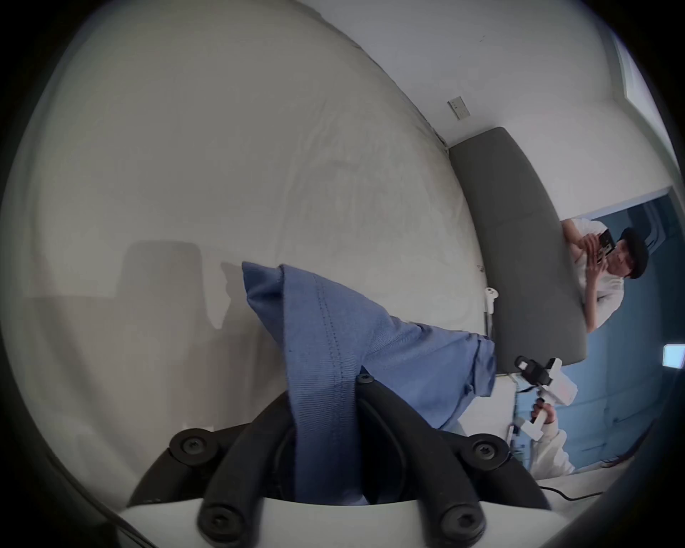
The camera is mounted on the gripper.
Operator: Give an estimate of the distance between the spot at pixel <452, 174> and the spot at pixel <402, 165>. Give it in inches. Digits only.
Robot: 32.9
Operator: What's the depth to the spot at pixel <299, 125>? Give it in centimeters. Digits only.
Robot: 17.5
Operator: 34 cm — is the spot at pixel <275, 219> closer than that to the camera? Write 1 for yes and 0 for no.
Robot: 1
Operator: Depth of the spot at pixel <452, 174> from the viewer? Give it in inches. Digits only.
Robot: 36.7
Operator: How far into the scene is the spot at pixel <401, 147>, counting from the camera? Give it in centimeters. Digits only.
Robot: 38.7
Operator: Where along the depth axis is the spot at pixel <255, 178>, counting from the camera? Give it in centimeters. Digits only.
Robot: 13.2
